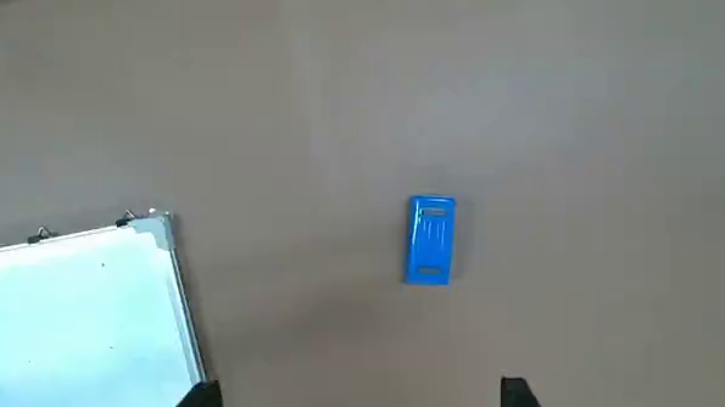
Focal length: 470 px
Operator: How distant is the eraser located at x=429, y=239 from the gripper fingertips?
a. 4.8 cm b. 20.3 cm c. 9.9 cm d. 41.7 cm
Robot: d.
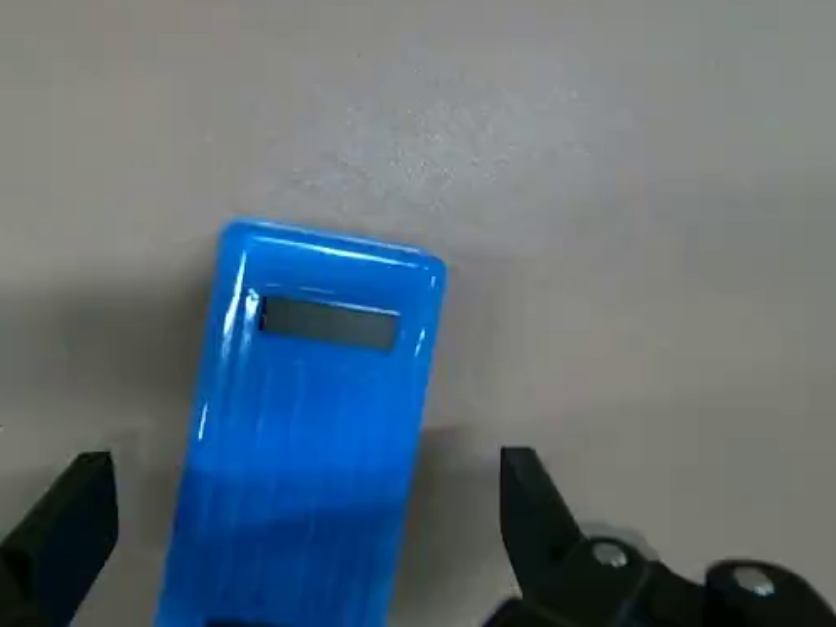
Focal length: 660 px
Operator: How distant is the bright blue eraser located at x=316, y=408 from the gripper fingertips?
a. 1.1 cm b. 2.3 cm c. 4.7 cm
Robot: b.
